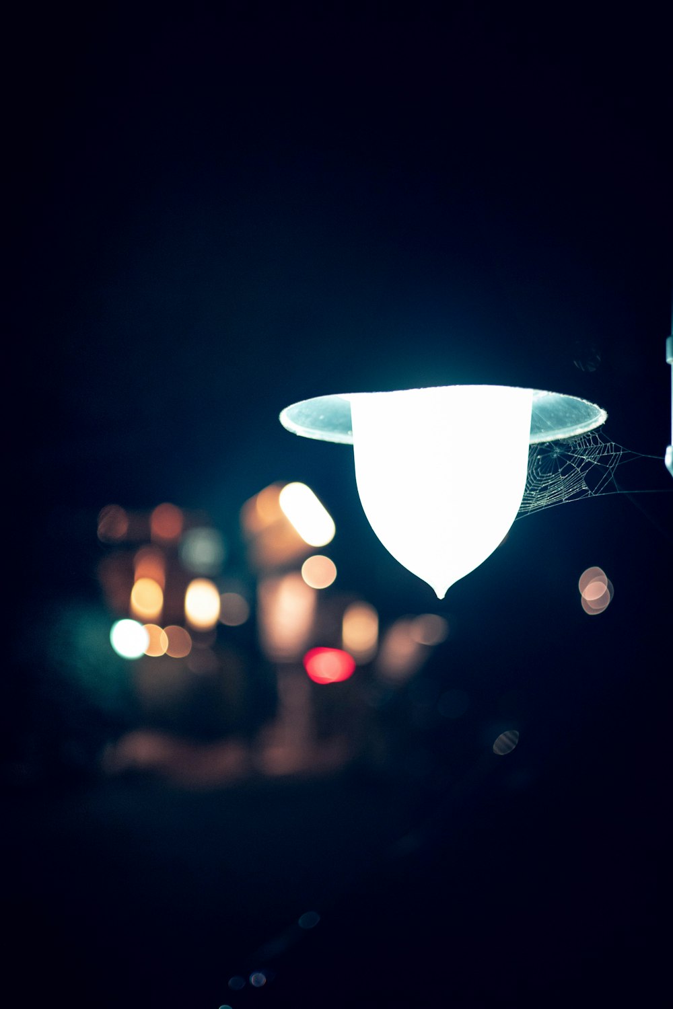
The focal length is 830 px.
The spider web closer than 70 cm to the lens? -> No.
From the camera, how far is the glowing street lamp (cm)? -> The glowing street lamp sits about 81.8 cm away.
Which one's further back, the point at (x=133, y=307) or the point at (x=483, y=295)? -> The point at (x=133, y=307) is further away.
I'd like to know the distance between the spider web near (x=572, y=471) and the glowing street lamp near (x=441, y=464). Answer in cm. -> That's roughly 25.9 cm.
How much distance separates the camera from the point at (x=415, y=335) (cm)? -> The point at (x=415, y=335) sits about 74.4 cm away.
Looking at this photo, what's the depth of the point at (x=601, y=288) (cm)? -> 76.6 cm or so.
need distance the point at (x=133, y=307) to the point at (x=601, y=288)
Answer in cm. -> Best guess: 67.1 cm.
